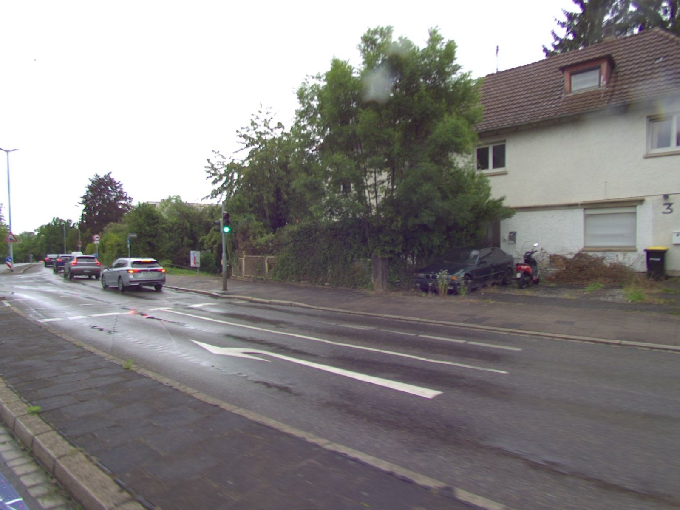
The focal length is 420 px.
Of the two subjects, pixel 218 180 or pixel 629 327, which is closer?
pixel 629 327

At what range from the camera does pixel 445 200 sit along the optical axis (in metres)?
14.4

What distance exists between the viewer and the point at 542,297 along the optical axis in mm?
12113

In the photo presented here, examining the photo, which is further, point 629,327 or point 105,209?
point 105,209

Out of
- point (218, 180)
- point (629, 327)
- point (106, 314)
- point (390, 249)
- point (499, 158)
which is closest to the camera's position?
point (629, 327)

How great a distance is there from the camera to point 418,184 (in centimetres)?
1244

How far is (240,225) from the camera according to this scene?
74.5ft

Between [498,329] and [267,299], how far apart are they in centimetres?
793

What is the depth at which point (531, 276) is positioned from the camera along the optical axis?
13.7m

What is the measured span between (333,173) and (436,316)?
5754 millimetres

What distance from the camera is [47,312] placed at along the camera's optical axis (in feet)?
40.0

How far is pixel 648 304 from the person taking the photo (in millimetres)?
10401

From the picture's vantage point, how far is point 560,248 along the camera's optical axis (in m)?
16.3

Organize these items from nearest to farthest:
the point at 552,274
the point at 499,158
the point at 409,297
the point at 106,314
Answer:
1. the point at 106,314
2. the point at 409,297
3. the point at 552,274
4. the point at 499,158

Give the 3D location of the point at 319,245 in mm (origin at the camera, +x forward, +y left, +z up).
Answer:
(16834, 820, 361)

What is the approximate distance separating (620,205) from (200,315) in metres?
14.3

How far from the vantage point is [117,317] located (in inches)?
432

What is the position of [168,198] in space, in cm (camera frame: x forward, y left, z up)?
(7324, 3044, 965)

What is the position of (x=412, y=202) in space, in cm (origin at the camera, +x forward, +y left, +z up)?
(1285, -214, 154)

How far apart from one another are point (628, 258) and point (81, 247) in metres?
85.4

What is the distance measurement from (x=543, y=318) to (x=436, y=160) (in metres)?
5.47

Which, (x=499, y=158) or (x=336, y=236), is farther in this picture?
(x=499, y=158)

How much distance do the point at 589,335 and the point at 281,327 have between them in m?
13.1
